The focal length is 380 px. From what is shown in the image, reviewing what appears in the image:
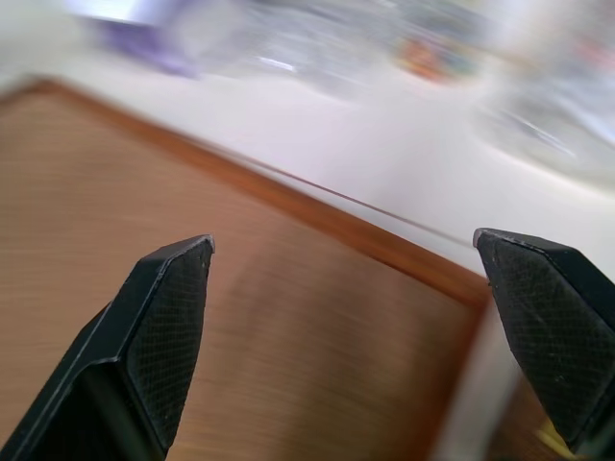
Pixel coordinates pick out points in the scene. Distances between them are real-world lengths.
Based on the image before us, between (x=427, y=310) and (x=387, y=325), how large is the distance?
0.066 feet

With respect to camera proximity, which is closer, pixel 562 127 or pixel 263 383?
pixel 263 383

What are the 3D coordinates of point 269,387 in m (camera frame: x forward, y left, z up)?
(0.149, 0.013, -0.062)

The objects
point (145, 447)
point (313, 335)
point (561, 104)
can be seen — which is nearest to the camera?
point (145, 447)

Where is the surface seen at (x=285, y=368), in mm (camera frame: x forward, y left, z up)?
(154, 7, -56)

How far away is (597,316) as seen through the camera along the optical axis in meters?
0.06

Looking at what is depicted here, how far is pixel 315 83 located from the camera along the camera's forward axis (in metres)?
0.31

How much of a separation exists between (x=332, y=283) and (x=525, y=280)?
11.0 centimetres

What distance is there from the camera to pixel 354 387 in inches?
5.92

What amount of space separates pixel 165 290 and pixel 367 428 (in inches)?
4.18

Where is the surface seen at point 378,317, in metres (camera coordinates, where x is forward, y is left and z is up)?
(0.170, -0.034, -0.039)

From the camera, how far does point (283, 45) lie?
1.134 ft

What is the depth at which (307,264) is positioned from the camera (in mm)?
191

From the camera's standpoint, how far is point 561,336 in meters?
0.07

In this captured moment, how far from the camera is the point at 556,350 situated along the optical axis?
0.227 ft

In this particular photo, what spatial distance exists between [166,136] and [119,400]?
0.768 ft

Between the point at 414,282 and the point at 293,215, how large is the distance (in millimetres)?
75

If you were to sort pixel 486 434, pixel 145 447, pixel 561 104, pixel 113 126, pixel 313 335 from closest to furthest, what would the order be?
1. pixel 145 447
2. pixel 486 434
3. pixel 313 335
4. pixel 561 104
5. pixel 113 126

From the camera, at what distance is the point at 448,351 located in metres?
0.16

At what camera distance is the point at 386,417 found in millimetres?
143

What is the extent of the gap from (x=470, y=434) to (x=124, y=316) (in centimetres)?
13.3

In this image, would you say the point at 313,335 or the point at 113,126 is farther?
the point at 113,126

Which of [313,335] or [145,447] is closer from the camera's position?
[145,447]
